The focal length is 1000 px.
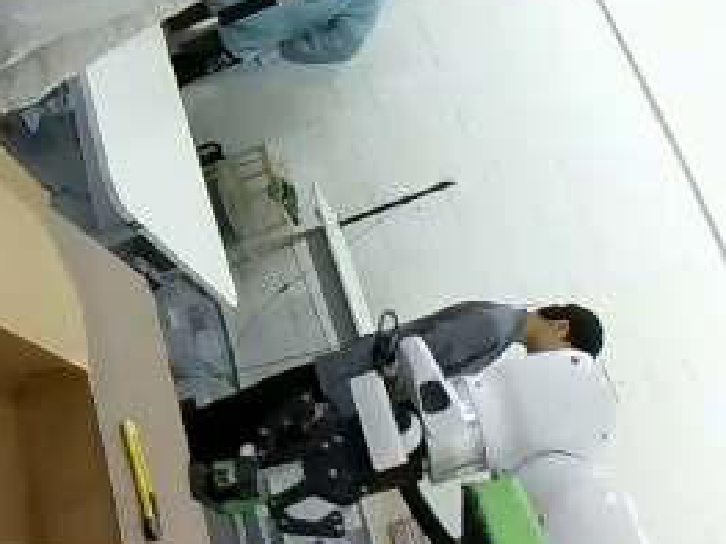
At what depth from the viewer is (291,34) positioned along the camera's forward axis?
9.970 ft

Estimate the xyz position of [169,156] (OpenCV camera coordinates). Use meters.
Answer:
(-0.350, -0.212, 1.792)

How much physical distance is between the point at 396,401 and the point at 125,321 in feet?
1.839

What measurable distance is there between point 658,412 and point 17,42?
3.778 metres

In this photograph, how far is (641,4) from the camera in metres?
4.732

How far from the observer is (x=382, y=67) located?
16.138 feet

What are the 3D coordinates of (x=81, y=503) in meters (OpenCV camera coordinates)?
(-0.246, 0.210, 0.852)

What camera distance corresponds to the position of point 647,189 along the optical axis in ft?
14.774

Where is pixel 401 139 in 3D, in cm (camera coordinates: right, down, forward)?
(19.5, -63.4, 480.5)

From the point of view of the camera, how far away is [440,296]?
4.588 m

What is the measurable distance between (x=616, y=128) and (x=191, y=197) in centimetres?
319.4

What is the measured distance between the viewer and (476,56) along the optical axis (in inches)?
190.39

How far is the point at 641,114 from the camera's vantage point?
4.596 m

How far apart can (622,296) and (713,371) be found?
0.530m

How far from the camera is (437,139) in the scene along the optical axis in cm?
476.4

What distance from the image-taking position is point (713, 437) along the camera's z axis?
4.151m

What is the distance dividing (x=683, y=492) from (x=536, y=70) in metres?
2.073
